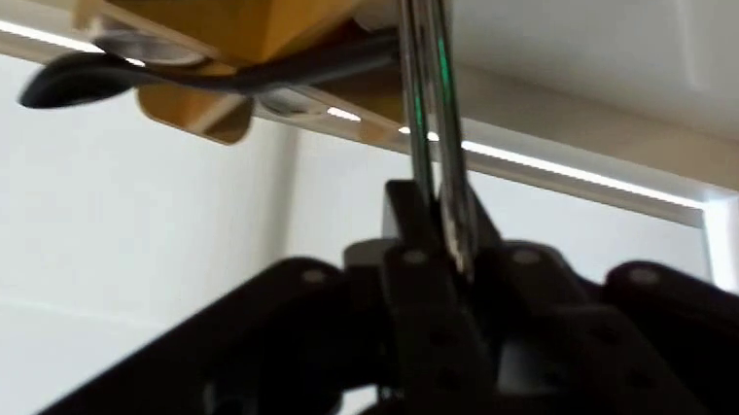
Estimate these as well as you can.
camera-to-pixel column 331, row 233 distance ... 44.5 in.
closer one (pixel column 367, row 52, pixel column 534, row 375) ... Pixel column 534, row 375.
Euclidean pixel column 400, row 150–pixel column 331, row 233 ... 7.3 in.
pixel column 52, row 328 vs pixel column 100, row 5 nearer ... Pixel column 100, row 5.
